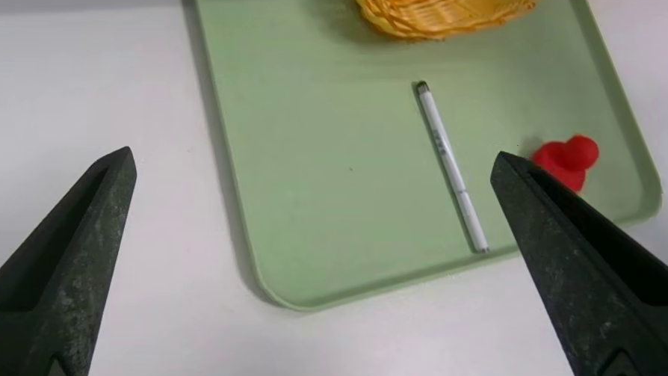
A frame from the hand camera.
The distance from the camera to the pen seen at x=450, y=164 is three hundred seventy-seven millimetres.
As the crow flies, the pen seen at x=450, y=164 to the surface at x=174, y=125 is two hundred five millimetres.
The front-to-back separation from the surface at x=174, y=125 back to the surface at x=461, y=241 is sixty-four millimetres.
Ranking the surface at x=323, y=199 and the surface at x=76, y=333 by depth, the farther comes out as the surface at x=323, y=199.
